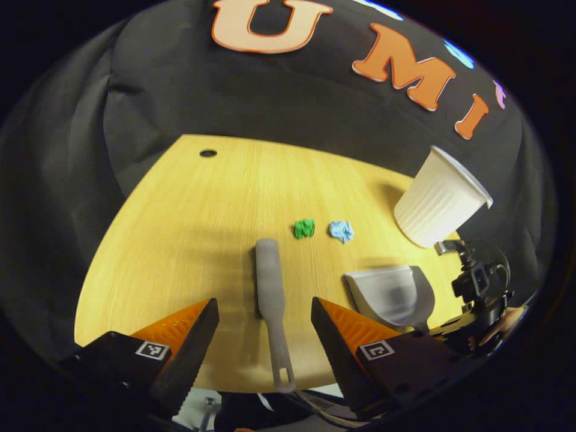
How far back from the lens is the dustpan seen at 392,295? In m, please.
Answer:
Somewhere near 0.264 metres.
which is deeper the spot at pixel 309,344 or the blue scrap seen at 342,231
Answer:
I think the blue scrap seen at 342,231.
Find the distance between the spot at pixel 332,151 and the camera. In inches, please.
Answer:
It's about 23.0 inches away.
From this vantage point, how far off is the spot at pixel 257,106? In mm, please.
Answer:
441 millimetres.
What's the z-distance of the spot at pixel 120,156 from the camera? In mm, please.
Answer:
The camera is 415 millimetres from the spot at pixel 120,156.
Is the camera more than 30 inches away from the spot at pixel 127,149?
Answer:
no
